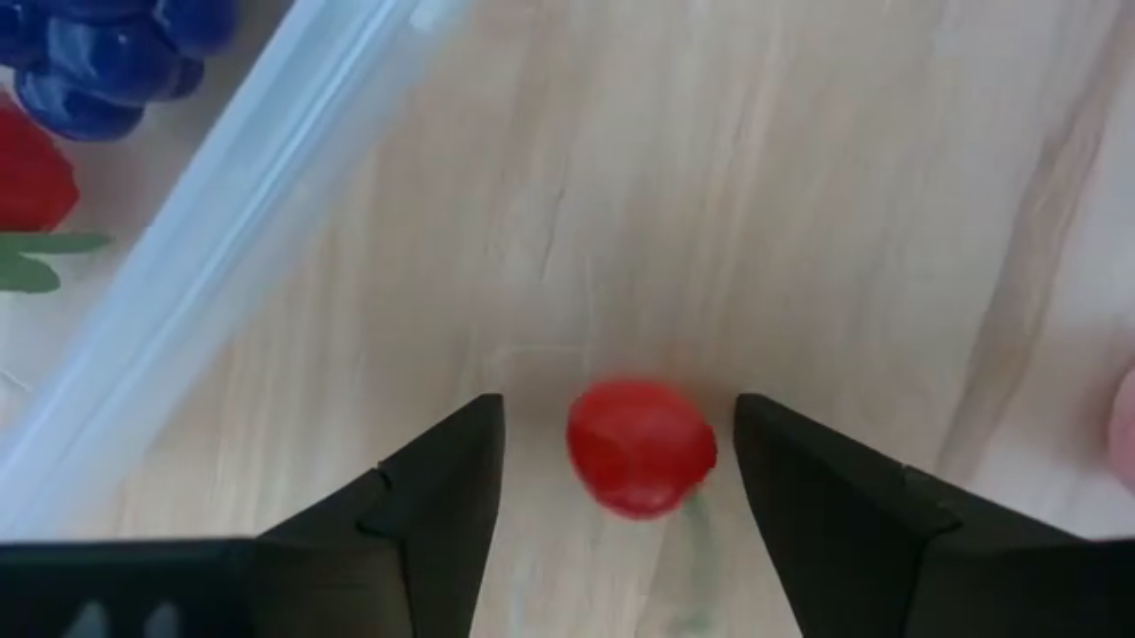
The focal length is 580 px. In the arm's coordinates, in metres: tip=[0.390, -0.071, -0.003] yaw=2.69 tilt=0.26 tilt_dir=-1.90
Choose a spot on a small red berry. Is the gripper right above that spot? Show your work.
Small red berry: at (639, 445)
Going straight down, the gripper lands at: (625, 424)
Gap right in the picture ≈ 0.002 m
Gap up in the picture ≈ -0.002 m
Picture right, in the arm's axes = (cos(yaw), sin(yaw)) = (cos(2.69), sin(2.69)) = (-0.900, 0.436)
Picture up, in the arm's axes = (-sin(yaw), cos(yaw)) = (-0.436, -0.900)
Move = gap right · picture right + gap up · picture up = 0.002 · (-0.900, 0.436) + (-0.002) · (-0.436, -0.900) = (-0.001, 0.003) m
Goal = tip + move = (0.390, -0.071) + (-0.001, 0.003) = (0.389, -0.068) m
Distance to move = √((-0.001)² + 0.003²) = 0.003 m
Lined up (within 0.02 m)? 0.003 < 0.02, so yes
